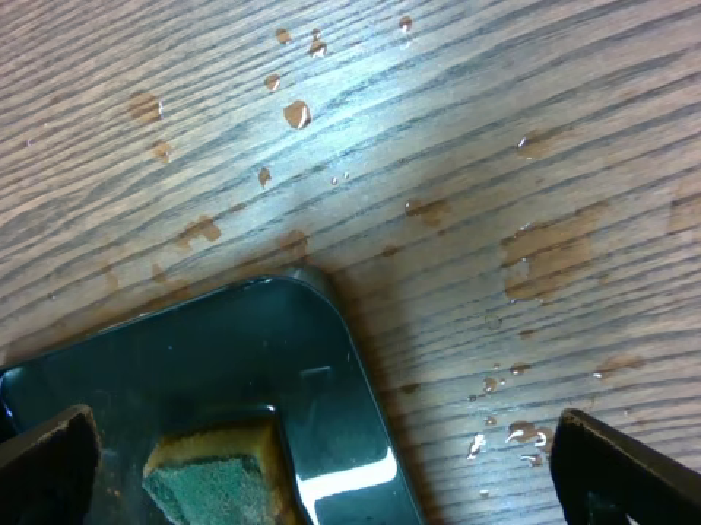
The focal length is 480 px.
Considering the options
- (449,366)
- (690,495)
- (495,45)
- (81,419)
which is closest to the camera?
(690,495)

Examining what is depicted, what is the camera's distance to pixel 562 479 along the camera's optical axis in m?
0.09

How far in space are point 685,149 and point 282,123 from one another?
0.14 m

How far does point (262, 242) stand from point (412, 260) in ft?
0.20

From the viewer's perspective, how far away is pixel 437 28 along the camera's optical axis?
0.17 m

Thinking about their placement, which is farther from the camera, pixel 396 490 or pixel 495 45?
pixel 396 490

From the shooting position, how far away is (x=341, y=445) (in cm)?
20.8

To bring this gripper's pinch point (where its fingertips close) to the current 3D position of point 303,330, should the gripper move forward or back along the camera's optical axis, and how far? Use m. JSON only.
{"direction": "forward", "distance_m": 0.102}

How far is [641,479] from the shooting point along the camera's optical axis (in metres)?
0.07

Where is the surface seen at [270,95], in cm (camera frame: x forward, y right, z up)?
(17.8, -3.0, 6.4)

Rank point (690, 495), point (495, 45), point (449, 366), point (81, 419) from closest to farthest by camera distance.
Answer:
point (690, 495) < point (81, 419) < point (495, 45) < point (449, 366)

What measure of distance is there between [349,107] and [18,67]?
0.14 meters

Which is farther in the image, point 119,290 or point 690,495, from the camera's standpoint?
point 119,290

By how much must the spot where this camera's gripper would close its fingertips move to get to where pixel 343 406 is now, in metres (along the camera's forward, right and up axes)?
(0.109, 0.003, -0.027)

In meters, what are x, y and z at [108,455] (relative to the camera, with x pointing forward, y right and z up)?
(0.220, -0.116, -0.093)

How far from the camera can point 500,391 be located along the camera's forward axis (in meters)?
0.20

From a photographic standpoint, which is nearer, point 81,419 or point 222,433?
point 81,419

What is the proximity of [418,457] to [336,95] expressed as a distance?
0.15 m

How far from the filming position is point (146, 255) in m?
0.20

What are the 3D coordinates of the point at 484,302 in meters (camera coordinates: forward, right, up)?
(0.189, 0.052, -0.016)

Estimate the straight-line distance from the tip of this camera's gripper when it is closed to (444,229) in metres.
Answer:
0.11

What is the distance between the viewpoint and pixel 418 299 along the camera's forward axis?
0.629 ft

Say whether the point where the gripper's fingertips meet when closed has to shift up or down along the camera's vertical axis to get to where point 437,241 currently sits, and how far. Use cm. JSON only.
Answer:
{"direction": "up", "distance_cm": 4.3}

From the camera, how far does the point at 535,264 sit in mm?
184

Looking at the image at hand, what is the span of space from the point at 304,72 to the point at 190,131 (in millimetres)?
51

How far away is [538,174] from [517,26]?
0.05 meters

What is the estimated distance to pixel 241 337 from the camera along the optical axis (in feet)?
0.66
